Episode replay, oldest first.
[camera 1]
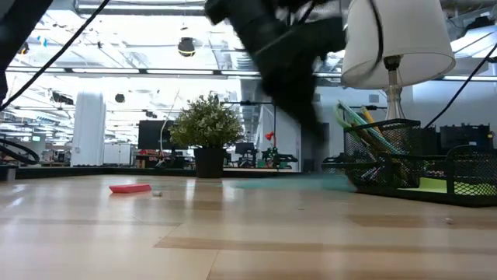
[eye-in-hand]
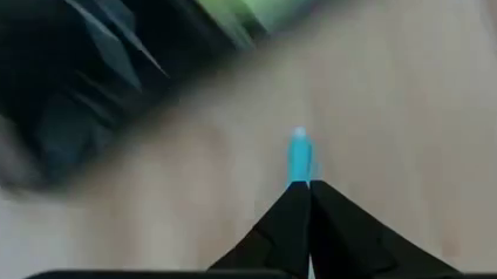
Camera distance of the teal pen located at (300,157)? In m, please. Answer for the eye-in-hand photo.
Roughly 0.167 m
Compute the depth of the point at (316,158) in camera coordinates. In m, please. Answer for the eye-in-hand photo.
Roughly 0.169 m
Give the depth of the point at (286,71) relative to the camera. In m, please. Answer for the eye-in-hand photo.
Roughly 0.177 m
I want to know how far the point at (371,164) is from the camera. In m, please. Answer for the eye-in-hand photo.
Roughly 0.165 m
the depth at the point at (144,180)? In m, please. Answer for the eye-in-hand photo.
Roughly 0.178 m
